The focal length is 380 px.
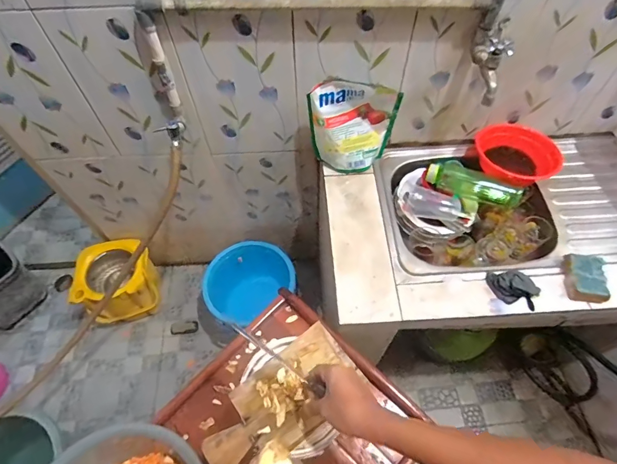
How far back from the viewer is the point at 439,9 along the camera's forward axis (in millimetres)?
720

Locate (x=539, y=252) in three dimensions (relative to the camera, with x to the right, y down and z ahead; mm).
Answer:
(554, 49, 906)

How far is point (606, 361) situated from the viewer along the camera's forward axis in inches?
41.12

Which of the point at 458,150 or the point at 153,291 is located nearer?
the point at 458,150

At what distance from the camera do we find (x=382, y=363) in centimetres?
136.1

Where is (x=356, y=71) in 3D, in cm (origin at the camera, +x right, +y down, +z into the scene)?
(10.5, -35.1, 83.0)

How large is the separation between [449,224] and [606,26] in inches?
19.94

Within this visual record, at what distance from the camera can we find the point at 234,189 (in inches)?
46.12

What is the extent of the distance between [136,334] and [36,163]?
2.348 feet

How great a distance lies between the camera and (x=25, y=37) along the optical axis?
0.755m

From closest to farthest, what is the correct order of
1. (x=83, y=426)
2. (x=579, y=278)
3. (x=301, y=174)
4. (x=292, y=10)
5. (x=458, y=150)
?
(x=292, y=10) < (x=579, y=278) < (x=458, y=150) < (x=301, y=174) < (x=83, y=426)

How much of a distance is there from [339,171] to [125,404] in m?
1.118

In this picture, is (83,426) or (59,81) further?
(83,426)

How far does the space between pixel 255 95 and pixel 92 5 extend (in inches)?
13.53

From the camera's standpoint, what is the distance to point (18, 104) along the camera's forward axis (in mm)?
887

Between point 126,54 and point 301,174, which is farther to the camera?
point 301,174

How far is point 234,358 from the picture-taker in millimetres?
833

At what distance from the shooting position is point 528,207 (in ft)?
3.110

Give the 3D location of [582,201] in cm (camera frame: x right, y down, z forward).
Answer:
(72.1, -8.0, 99.3)

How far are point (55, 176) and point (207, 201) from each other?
43.6cm

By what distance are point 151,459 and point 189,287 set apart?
0.862 metres

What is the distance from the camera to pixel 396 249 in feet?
2.840

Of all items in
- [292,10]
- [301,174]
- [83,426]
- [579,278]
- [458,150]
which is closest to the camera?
[292,10]
